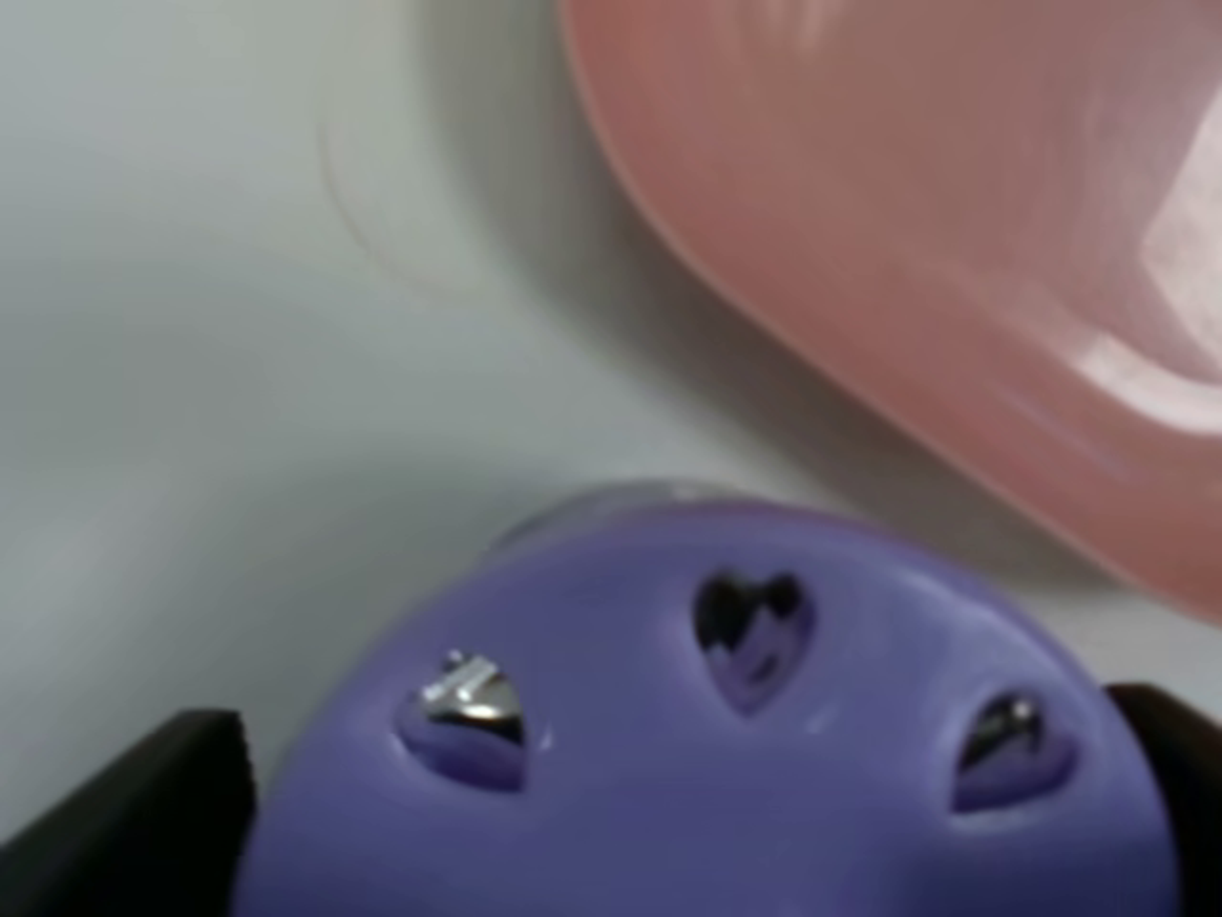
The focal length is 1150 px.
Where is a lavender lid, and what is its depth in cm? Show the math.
Position in the image: (766, 803)
Endpoints: (329, 703), (1112, 703)
Span in the image = 1112 - 329 = 783 px
True span ≈ 5.6 cm
Depth = focal length × true span / span in the image = 1150 × 5.6 / 783 = 8.2 cm
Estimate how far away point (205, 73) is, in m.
0.125
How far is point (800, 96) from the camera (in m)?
0.128
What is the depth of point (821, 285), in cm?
13.0
